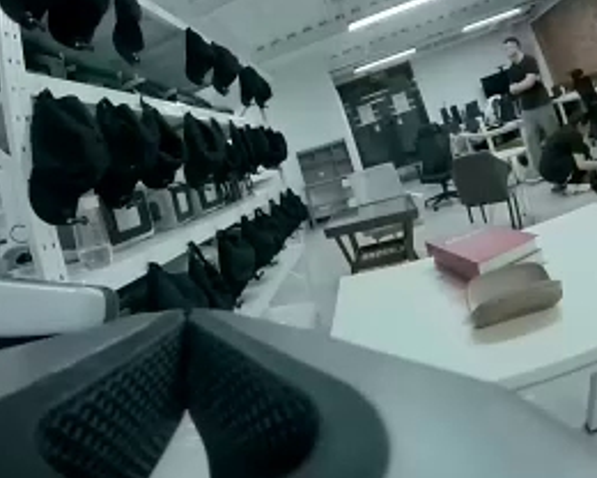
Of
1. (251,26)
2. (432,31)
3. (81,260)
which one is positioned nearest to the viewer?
(81,260)

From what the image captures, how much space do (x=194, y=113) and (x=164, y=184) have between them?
1.251 ft

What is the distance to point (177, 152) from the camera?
0.864 meters

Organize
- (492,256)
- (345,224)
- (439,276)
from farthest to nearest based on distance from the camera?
(345,224) > (439,276) > (492,256)

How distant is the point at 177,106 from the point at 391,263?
1.916m

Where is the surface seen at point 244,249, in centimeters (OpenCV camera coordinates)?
(-17.4, 3.7, 116.4)

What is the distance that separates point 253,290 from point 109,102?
1102 millimetres

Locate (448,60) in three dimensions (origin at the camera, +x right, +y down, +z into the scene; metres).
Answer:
(2.365, -2.455, 4.753)

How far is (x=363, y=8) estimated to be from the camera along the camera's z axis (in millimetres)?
4004

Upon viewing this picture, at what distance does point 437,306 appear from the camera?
2.592ft

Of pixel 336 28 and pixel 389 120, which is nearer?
pixel 336 28

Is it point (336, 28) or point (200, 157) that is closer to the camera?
point (200, 157)

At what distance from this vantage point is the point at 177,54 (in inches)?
52.86

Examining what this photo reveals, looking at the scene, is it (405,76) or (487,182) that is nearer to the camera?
(487,182)

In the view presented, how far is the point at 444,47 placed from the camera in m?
4.705

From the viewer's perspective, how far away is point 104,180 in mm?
654

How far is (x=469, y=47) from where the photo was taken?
4.654 meters

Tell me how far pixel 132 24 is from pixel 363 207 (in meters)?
2.340

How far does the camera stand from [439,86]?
192.63 inches

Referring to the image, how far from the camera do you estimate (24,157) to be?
44.9cm

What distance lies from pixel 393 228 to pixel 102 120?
2606mm

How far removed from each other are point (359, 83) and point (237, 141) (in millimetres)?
4145

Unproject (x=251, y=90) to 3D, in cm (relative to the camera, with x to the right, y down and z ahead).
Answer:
(-24.7, -84.6, 188.1)
